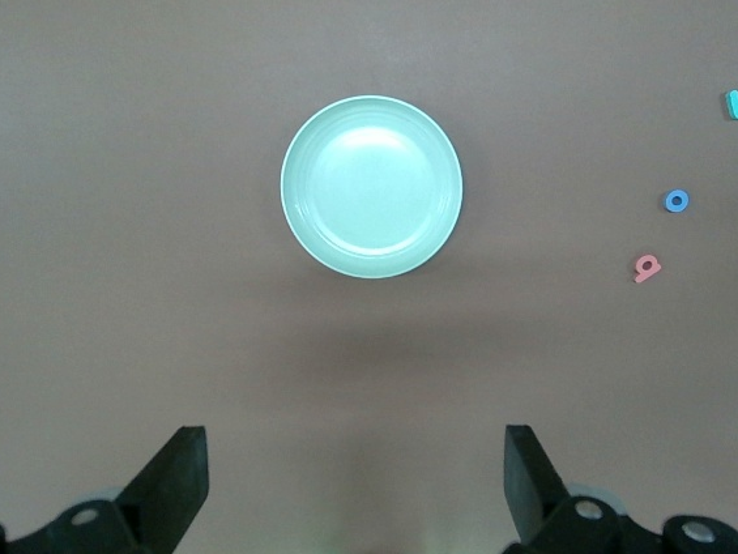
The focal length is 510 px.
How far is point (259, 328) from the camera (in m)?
0.604
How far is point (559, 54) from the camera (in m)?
0.540
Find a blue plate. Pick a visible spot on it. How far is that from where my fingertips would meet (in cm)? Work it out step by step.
Where the fingertips would meet: at (357, 437), depth ≈ 16.4 cm
Blue plate: at (372, 187), depth ≈ 56.6 cm
Ahead = object depth − fingertip depth = 56.6 − 16.4 = 40.2 cm
Right of the fingertips ≈ -0.8 cm
Down from the fingertips ≈ -12.8 cm
Distance = √(ahead² + right² + down²) = √(40.2² + (-0.8)² + (-12.8)²) = 42.2 cm
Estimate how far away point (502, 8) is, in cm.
53.3
